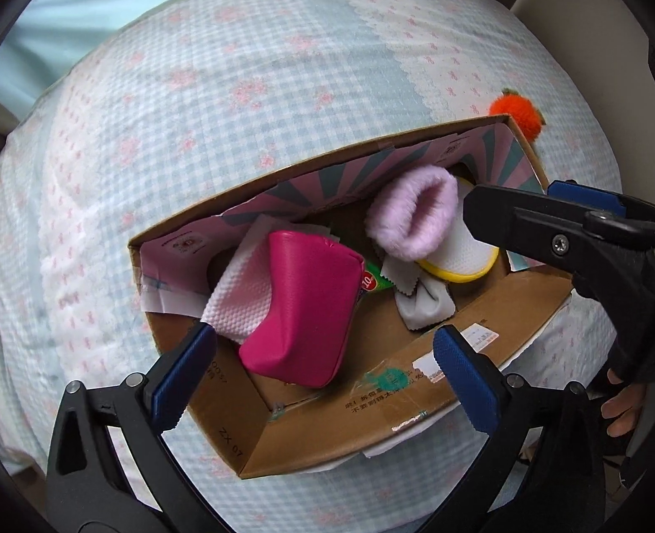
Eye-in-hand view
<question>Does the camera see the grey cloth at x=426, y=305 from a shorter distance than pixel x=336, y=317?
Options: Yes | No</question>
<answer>No</answer>
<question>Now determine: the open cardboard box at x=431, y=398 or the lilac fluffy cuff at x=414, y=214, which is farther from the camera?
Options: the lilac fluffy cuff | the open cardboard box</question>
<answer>the lilac fluffy cuff</answer>
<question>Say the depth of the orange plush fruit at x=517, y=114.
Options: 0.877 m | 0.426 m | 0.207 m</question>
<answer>0.207 m</answer>
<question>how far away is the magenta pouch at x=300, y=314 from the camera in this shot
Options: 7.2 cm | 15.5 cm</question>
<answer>15.5 cm</answer>
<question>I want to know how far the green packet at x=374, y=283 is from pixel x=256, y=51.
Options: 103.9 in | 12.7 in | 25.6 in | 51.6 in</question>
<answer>12.7 in</answer>
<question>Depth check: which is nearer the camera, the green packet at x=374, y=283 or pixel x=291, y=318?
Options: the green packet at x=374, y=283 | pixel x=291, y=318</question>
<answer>pixel x=291, y=318</answer>
